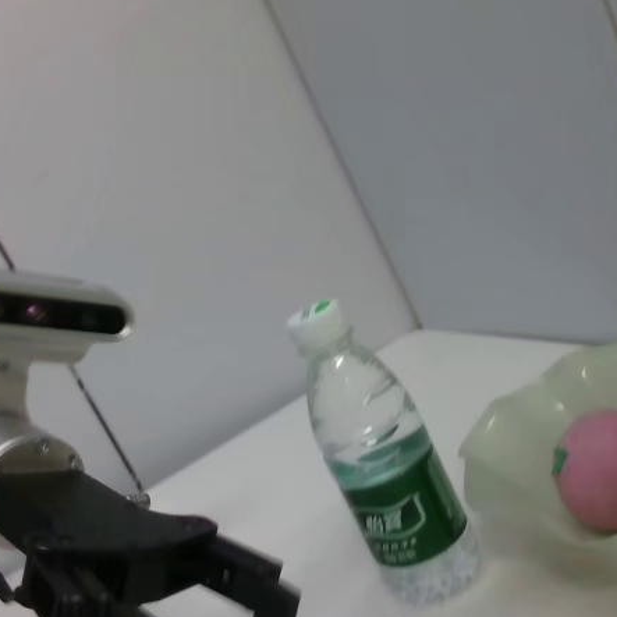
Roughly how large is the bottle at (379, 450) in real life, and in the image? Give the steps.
True size ~ 17.8 cm
Edges: (308, 308), (451, 595)
Size in pixels = sqrt((451 - 308)**2 + (595 - 308)**2) = 321 px
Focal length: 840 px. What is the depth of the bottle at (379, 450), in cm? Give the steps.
Depth = focal length * true size / size in pixels = 840 * 17.8 / 321 = 46.6 cm
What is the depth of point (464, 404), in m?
0.708
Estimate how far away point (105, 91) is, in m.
0.838
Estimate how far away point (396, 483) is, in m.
0.451
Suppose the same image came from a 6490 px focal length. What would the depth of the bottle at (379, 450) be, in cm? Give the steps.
Depth = focal length * true size / size in pixels = 6490 * 17.8 / 321 = 359.9 cm
